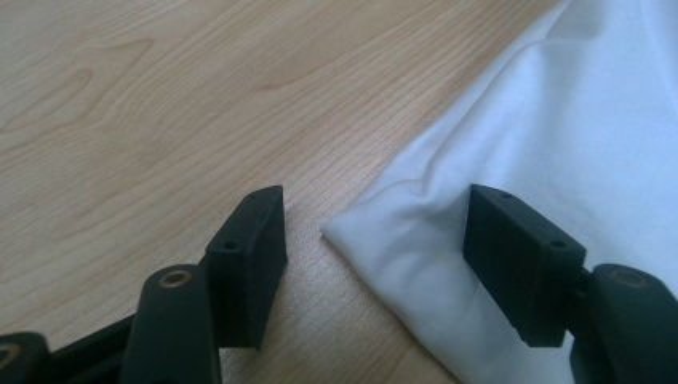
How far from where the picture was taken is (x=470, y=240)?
0.296ft

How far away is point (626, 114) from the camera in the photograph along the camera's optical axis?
0.11m

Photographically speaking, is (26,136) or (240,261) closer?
(240,261)

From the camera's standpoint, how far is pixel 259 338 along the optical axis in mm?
73

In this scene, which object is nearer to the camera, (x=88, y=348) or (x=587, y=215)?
(x=88, y=348)

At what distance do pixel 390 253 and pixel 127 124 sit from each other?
0.340 feet

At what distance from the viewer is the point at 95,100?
0.416 ft

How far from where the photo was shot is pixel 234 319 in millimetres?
69

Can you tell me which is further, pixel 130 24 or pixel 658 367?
pixel 130 24

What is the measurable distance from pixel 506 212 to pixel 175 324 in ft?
0.23

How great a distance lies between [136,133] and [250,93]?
0.04 meters

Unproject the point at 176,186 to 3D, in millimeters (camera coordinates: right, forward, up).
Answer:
(-54, 115, 2)

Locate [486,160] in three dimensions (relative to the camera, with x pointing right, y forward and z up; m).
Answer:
(0.042, 0.100, 0.009)

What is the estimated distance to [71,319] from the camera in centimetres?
9.7

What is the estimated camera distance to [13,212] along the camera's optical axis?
0.357 feet

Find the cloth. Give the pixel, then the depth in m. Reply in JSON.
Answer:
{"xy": [552, 127], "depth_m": 0.107}

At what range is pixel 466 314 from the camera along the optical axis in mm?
84

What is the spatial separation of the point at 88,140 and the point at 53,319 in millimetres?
59
